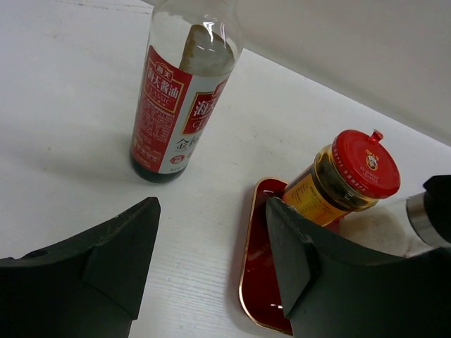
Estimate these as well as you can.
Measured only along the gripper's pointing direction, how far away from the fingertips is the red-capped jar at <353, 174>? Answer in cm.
It's 5.1 cm.
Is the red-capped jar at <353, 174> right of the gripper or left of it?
My answer: right.
